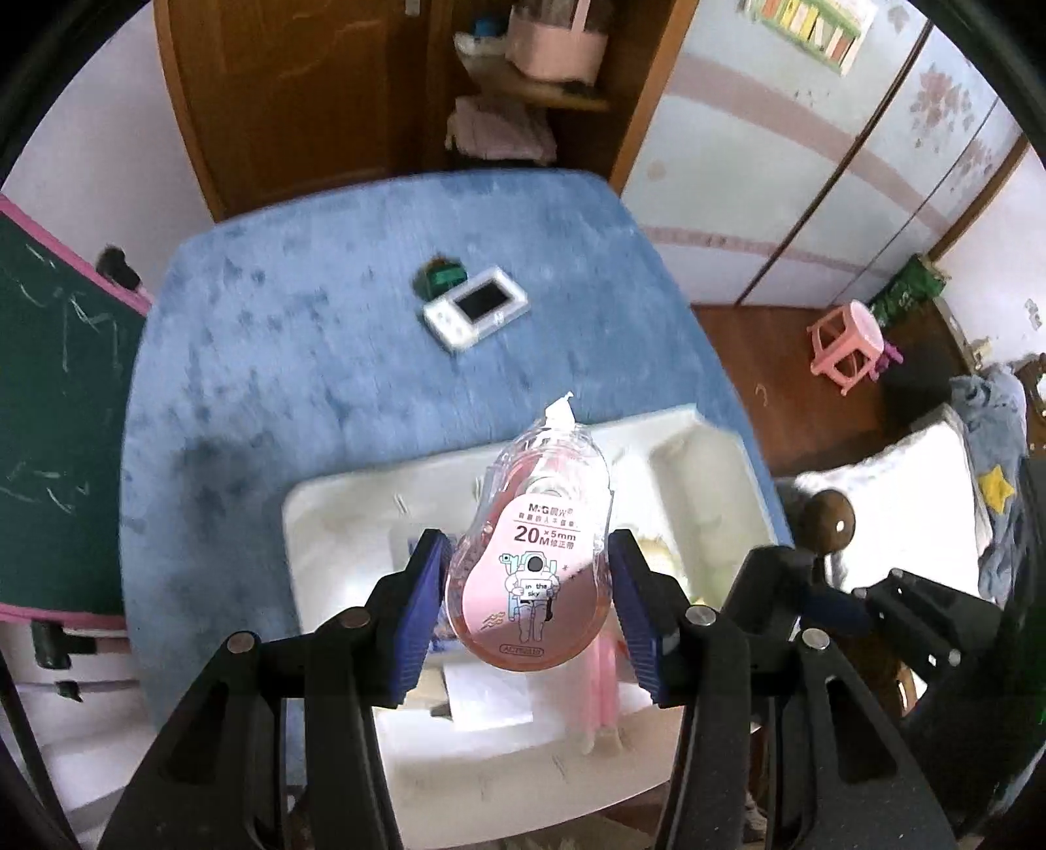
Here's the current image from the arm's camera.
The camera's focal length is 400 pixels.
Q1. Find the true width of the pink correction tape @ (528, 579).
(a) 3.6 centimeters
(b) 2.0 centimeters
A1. (a) 3.6 centimeters

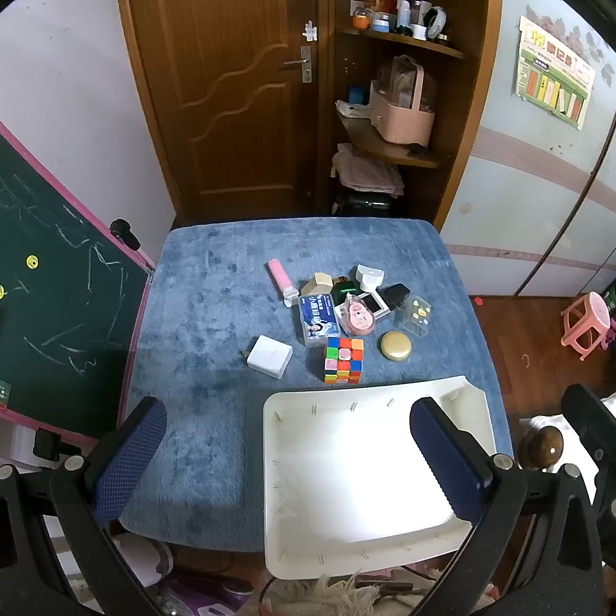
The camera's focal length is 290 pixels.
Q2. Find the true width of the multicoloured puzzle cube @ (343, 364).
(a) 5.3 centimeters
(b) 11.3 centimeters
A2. (a) 5.3 centimeters

